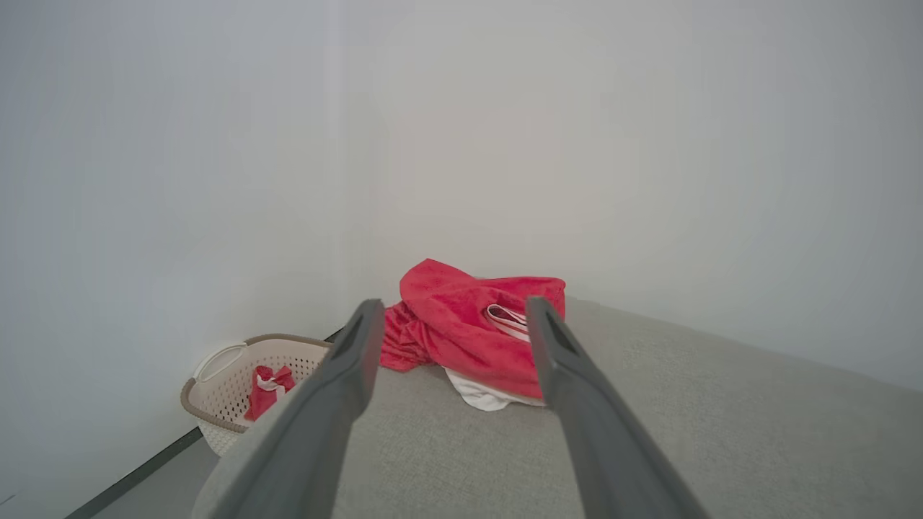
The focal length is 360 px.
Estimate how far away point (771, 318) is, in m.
0.606
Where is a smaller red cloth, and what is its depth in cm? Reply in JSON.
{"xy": [267, 380], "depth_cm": 72.3}
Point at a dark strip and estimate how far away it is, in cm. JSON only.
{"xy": [126, 484], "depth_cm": 53.0}
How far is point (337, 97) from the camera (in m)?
0.776
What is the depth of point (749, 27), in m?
0.490
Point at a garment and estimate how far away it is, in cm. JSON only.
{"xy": [440, 330], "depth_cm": 34.3}
